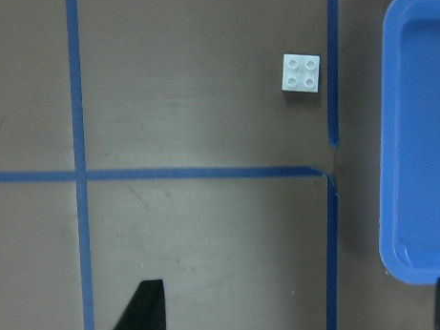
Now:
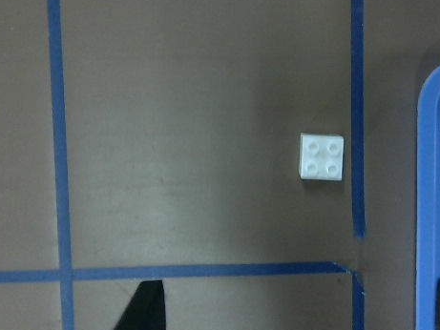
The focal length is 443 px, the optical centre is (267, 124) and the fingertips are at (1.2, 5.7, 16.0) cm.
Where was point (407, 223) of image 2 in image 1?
[375, 135]
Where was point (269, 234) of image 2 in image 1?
[256, 141]
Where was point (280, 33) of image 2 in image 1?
out of view
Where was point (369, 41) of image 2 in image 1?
out of view
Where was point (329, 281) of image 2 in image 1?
[308, 184]
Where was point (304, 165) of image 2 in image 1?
[286, 79]
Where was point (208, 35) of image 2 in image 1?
out of view
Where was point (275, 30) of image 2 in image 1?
out of view
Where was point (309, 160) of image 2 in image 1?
[289, 75]
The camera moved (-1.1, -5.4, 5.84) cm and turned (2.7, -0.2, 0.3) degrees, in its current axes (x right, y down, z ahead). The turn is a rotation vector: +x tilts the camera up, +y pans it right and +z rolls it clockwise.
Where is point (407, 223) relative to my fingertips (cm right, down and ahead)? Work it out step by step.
Match in image 1: (375, 135)
Lens distortion: small
With the camera's turn undone = (375, 135) rotated by (-2.7, 0.2, -0.3) degrees = (377, 155)
Shift in y = 155 − 223 = -68 px
Pixels from centre = 155 − 124 = 31 px
Depth = (focal length × move down − pixels from centre × move ahead) / shift = (443 × (-5.4) − 31 × 5.84) / (-68) = (-2392.2 − 181.04) / (-68) = -2573.24 / (-68) = 37.8 cm
Right of the camera = (x − centre x) × depth / focal length = (407 − 267) × 37.8 / 443 = 11.9 cm
Down from the camera = (y − centre y) × depth / focal length = (223 − 124) × 37.8 / 443 = 8.4 cm
Offset = (right, down, depth) − fingertips = (11.9, 8.4, 37.8) − (1.2, 5.7, 16.0) = (10.7, 2.7, 21.8) cm
Is that point where the fingertips would close? no
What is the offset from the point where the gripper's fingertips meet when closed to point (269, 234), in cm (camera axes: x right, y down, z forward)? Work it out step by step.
Match in image 1: (256, 141)
Lens distortion: small
With the camera's turn undone = (256, 141) rotated by (-2.7, 0.2, -0.3) degrees = (258, 162)
Shift in y = 162 − 234 = -72 px
Pixels from centre = 162 − 124 = 38 px
Depth = (focal length × move down − pixels from centre × move ahead) / shift = (443 × (-5.4) − 38 × 5.84) / (-72) = (-2392.2 − 221.92) / (-72) = -2614.12 / (-72) = 36.3 cm
Right of the camera = (x − centre x) × depth / focal length = (269 − 267) × 36.3 / 443 = 0.2 cm
Down from the camera = (y − centre y) × depth / focal length = (234 − 124) × 36.3 / 443 = 9.0 cm
Offset = (right, down, depth) − fingertips = (0.2, 9.0, 36.3) − (1.2, 5.7, 16.0) = (-1.0, 3.3, 20.3) cm
Is that point where the fingertips would close? no
